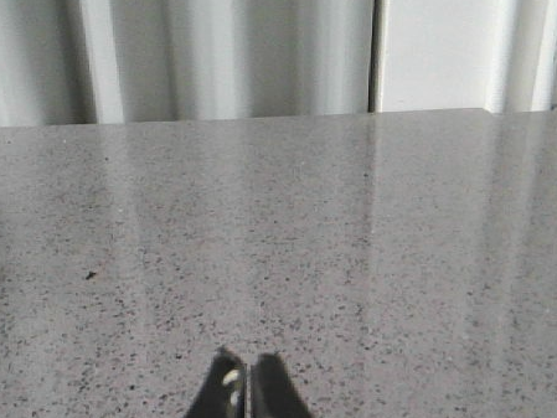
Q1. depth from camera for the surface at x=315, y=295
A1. 0.310 m or so.

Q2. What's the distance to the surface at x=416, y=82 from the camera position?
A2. 0.662 m from the camera.

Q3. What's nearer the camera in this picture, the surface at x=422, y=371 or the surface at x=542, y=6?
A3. It looks like the surface at x=422, y=371 is nearer.

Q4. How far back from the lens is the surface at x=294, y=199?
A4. About 0.435 m from the camera.

